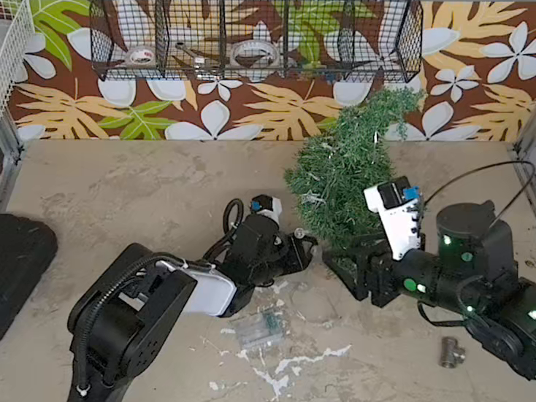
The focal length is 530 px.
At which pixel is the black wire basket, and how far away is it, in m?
(162, 18), 0.981 m
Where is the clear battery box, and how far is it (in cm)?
(268, 328), 94.3 cm
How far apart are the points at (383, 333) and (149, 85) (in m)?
0.692
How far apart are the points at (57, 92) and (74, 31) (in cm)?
16.7
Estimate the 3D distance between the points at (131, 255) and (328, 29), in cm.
61.2
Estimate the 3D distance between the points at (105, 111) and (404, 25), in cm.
65.9
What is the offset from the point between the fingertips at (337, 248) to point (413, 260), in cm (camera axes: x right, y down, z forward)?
7.0, 0.4, -10.0
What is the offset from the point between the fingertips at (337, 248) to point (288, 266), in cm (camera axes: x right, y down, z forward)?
-4.8, 5.0, 20.1
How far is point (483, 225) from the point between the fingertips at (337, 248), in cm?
22.3
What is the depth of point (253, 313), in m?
0.964
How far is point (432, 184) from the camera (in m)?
1.171
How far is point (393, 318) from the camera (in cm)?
96.5
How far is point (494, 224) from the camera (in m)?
0.533
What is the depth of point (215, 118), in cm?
121.6
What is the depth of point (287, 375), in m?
0.899
